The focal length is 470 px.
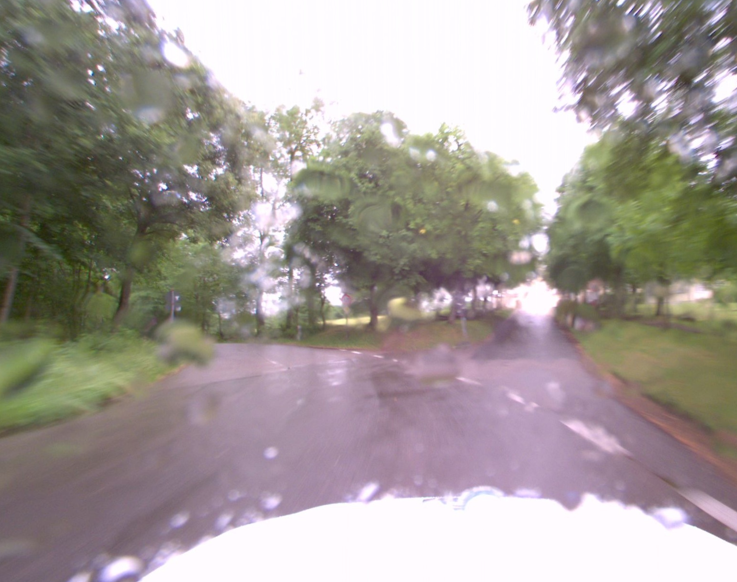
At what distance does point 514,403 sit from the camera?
816 cm

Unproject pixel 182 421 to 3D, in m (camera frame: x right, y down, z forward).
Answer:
(-2.97, 2.16, 8.28)

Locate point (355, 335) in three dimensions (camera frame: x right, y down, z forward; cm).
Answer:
(-56, 266, 2802)

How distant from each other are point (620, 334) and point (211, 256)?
43471mm

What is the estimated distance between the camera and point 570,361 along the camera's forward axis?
15666 millimetres

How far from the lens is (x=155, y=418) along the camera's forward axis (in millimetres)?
8675

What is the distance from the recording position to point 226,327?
54.8m

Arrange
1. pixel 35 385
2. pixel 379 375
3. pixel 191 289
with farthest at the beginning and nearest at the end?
1. pixel 191 289
2. pixel 379 375
3. pixel 35 385

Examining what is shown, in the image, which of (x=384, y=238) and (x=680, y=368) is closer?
(x=680, y=368)

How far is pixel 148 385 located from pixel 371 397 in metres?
7.50

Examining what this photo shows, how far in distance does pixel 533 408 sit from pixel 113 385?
981 centimetres

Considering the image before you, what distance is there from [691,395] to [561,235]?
27902 mm

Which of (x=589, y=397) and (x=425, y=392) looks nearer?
(x=589, y=397)

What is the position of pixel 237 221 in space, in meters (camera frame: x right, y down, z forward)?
(-5.84, -3.14, 23.50)

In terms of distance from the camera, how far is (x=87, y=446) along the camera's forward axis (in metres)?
7.02

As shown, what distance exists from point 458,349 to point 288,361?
25.9ft

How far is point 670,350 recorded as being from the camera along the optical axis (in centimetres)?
1112

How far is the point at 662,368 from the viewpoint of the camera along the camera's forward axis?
9.25 m

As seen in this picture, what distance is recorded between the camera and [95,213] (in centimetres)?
2234

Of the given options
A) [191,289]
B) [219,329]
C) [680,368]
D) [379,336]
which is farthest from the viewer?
[191,289]

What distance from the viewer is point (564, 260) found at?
1319 inches

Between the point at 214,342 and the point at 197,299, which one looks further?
the point at 197,299

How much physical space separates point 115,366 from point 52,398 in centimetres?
474
